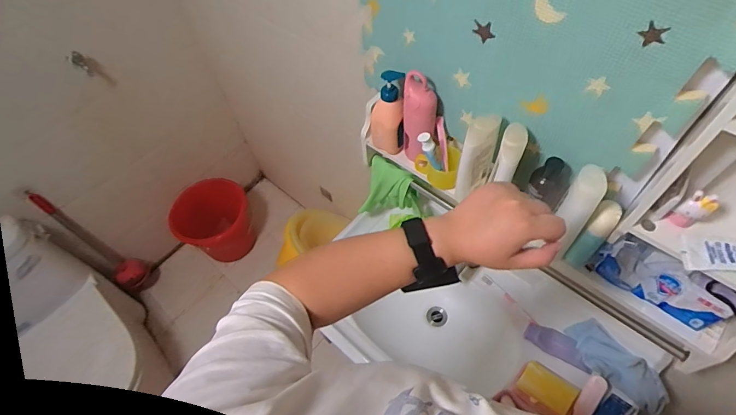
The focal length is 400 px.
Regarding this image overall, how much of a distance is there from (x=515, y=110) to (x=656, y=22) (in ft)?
0.81

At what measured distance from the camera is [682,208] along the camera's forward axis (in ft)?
1.81

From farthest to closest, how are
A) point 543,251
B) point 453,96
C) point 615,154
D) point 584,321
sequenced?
point 584,321 → point 453,96 → point 615,154 → point 543,251

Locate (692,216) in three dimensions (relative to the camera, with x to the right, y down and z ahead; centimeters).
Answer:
(44.3, 1.2, 55.2)

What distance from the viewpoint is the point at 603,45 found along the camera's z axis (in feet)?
1.69

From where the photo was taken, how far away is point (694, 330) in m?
0.68

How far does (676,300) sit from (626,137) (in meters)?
0.30

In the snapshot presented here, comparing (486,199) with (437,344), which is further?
(437,344)

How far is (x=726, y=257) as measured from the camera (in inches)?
21.40

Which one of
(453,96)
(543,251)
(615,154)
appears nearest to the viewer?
(543,251)

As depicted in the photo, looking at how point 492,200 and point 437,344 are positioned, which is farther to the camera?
point 437,344

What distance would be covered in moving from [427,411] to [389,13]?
2.179ft

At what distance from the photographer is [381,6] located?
2.422 ft

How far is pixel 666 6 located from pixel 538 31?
0.15 metres

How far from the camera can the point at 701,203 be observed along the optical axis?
21.21 inches

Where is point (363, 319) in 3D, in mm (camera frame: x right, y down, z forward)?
(-12, 333, 1203)

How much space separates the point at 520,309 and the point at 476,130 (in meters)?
0.60

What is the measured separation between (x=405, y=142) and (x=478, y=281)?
0.46 m

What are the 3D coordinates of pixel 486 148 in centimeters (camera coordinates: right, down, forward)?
(21.2, -10.6, 72.4)

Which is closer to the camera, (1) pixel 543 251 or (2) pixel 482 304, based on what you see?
(1) pixel 543 251

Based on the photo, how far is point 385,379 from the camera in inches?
13.43

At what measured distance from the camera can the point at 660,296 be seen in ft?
2.25

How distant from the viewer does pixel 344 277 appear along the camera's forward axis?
422 mm
